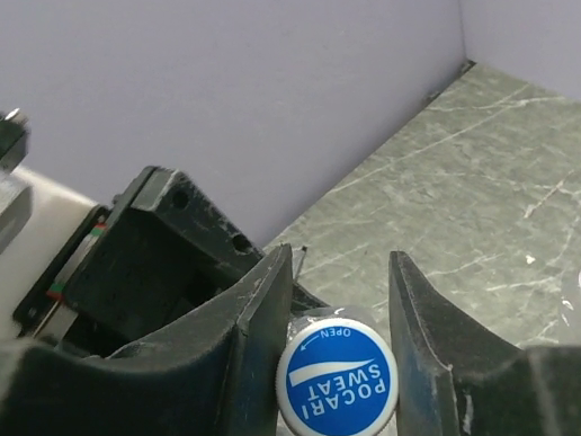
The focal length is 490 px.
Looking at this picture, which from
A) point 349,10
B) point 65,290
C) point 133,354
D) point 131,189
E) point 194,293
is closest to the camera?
point 133,354

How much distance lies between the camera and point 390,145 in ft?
2.645

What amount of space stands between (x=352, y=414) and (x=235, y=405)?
0.031 m

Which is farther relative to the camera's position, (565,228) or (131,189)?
(565,228)

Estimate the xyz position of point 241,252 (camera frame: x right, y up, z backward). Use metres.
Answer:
(-0.020, -0.015, -0.214)

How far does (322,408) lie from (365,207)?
656mm

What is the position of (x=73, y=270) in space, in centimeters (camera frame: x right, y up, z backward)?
(-7.6, -1.9, -18.7)

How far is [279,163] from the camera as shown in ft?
2.479

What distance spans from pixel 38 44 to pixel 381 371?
538 mm

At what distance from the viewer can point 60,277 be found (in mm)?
185

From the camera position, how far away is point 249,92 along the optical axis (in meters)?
0.669

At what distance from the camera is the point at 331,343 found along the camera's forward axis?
11.2cm

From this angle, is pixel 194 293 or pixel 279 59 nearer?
pixel 194 293

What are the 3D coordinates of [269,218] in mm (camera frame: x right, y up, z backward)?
(-30, 1, -797)

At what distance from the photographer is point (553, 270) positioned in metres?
0.568

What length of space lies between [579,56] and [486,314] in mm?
404

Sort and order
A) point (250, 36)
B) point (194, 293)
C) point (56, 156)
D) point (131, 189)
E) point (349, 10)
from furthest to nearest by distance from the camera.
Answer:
point (349, 10)
point (250, 36)
point (56, 156)
point (194, 293)
point (131, 189)

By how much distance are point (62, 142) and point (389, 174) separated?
453 millimetres

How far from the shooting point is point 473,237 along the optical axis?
0.642 meters

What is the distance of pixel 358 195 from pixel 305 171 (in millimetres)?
93

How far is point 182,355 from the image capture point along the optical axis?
7.5 centimetres

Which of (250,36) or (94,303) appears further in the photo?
(250,36)

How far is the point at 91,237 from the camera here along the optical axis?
194 mm
